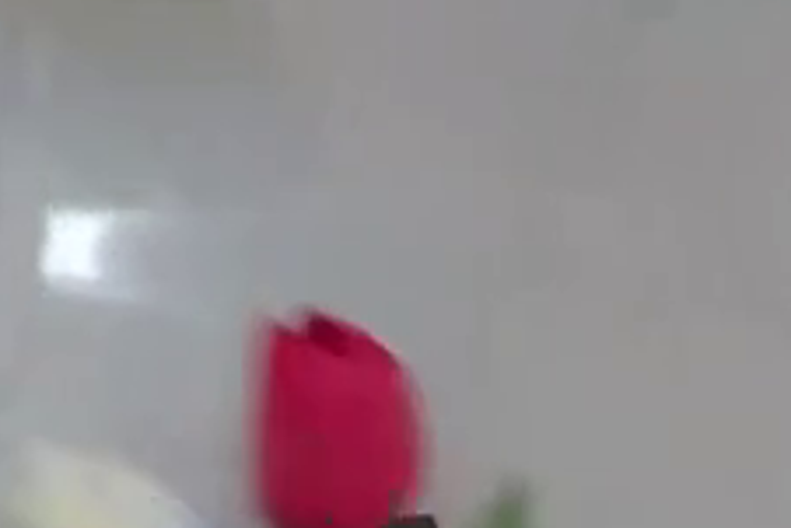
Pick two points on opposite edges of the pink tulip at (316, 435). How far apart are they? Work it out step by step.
Actual size ≈ 3.3 cm
Opposite edges: (253, 435), (421, 435)
Size in pixels = 421 - 253 = 168 px
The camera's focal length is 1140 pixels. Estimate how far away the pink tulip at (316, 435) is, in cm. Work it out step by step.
Depth = focal length × actual size / size in pixels = 1140 × 3.3 / 168 = 22.4 cm
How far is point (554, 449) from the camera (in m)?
0.266
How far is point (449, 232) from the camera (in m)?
0.286
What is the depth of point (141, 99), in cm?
28.2
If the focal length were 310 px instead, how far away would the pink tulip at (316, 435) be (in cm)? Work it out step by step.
Depth = focal length × actual size / size in pixels = 310 × 3.3 / 168 = 6.1 cm
